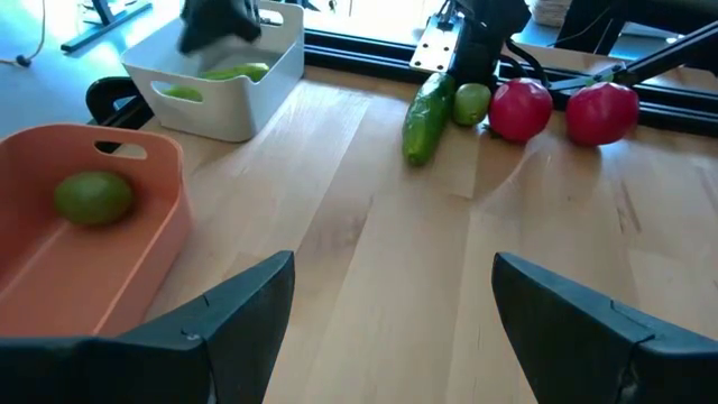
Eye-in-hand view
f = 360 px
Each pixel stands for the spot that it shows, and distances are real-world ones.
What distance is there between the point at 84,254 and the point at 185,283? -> Around 9.3 centimeters
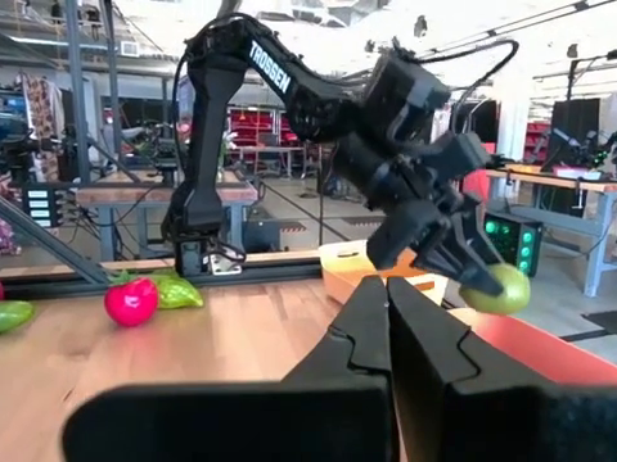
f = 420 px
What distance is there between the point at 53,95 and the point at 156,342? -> Around 487.8 centimeters
